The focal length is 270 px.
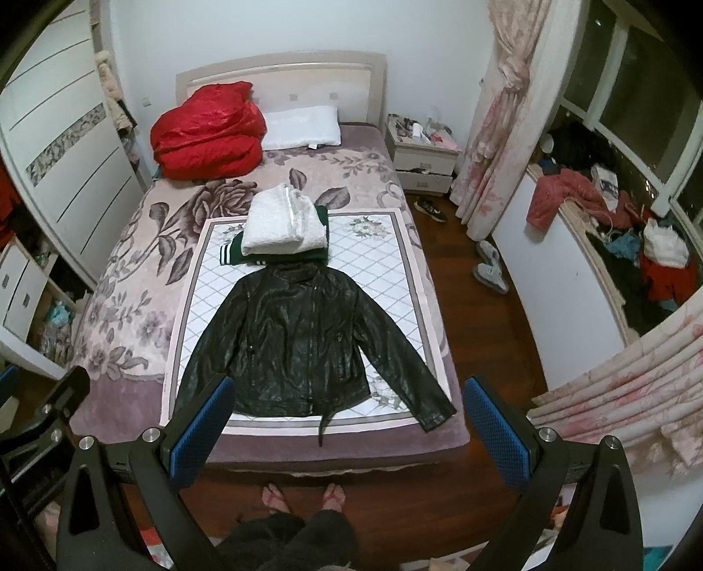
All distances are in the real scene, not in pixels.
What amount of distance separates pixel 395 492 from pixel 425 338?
2.637 feet

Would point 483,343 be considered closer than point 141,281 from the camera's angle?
No

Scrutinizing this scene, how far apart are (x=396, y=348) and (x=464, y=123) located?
2234mm

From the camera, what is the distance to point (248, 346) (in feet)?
2.979

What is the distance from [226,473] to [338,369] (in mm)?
905

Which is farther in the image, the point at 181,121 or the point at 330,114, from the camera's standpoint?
the point at 330,114

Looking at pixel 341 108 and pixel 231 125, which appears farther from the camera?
pixel 341 108

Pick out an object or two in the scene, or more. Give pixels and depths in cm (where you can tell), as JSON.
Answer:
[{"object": "black leather jacket", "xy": [298, 338], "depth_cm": 93.2}, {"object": "nightstand", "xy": [424, 162], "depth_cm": 188.2}, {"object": "folded white garment", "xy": [281, 219], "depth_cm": 101.2}, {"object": "white pillow", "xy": [303, 128], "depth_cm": 165.0}, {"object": "white diamond-patterned mat", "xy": [395, 272], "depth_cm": 111.3}, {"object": "window ledge", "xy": [606, 282]}]

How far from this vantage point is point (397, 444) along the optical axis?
764mm

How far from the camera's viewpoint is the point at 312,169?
150.3cm

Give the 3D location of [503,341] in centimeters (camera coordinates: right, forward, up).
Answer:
(100.6, 150.8, -26.2)

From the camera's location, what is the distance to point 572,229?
3.396ft

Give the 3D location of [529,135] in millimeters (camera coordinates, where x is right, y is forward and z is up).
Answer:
(1119, 1136, 1002)

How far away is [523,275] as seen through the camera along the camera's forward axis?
5.157 feet

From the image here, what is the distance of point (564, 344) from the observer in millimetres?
1151

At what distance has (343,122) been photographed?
6.132ft

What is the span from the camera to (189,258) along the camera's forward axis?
112.2cm

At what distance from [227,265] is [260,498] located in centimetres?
114.1
